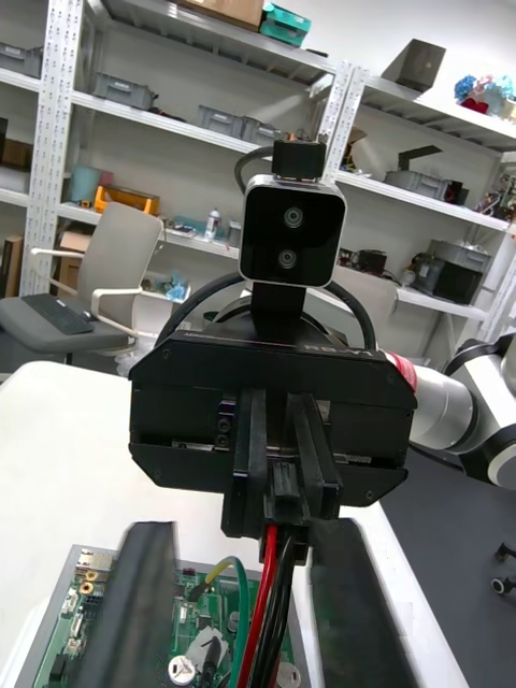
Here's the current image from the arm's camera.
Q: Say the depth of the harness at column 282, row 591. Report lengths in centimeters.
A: 9.8 centimeters
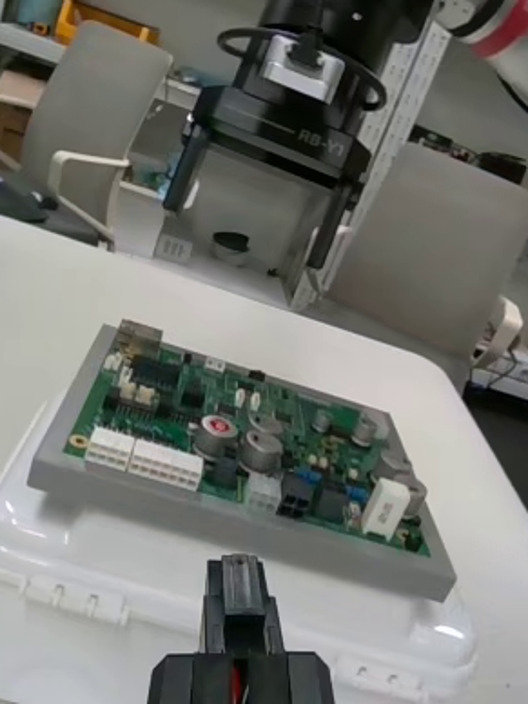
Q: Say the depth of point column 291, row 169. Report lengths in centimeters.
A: 45.5 centimeters
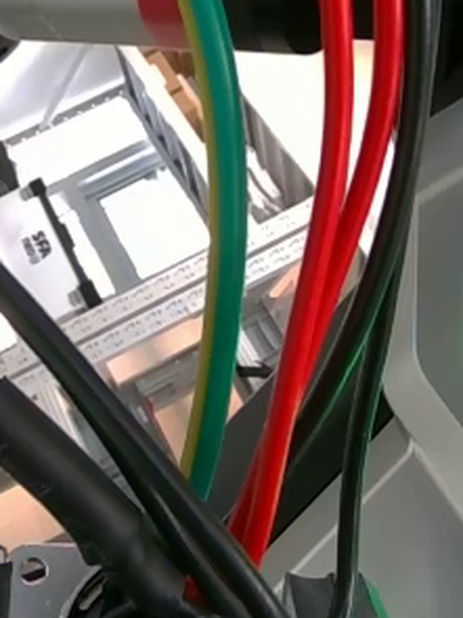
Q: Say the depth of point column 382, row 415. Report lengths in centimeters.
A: 18.7 centimeters
